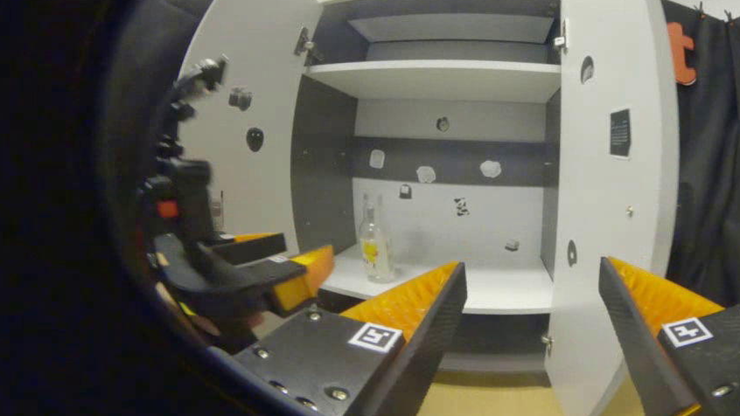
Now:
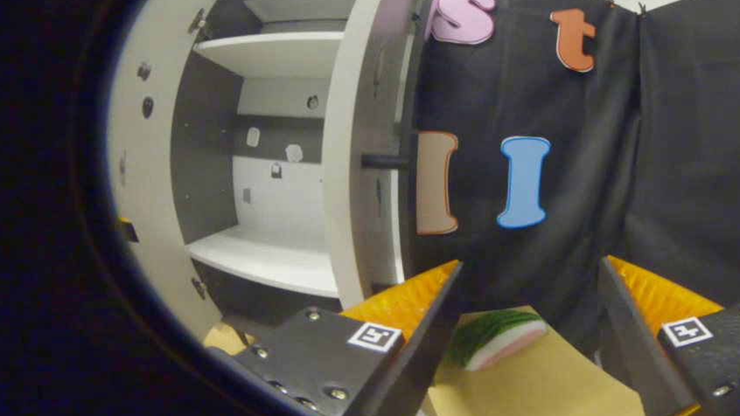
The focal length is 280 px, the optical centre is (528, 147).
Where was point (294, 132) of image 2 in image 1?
[424, 153]
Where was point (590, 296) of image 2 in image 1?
hidden
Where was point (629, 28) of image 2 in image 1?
[721, 38]
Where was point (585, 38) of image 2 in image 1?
[686, 50]
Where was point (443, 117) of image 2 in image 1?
hidden
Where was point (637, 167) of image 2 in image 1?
[735, 174]
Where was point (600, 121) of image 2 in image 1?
[704, 131]
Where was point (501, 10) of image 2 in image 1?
hidden
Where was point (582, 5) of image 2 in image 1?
[678, 17]
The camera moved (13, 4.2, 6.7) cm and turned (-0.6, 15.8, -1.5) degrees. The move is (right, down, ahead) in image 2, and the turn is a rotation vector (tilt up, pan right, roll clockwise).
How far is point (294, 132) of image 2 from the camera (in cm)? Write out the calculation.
Match in image 1: (424, 153)
Lens distortion: too large to triangulate
Depth by eye: about 48.6 cm
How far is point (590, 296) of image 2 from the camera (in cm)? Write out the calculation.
Match in image 1: hidden, so can't triangulate
Depth by eye: about 96.0 cm
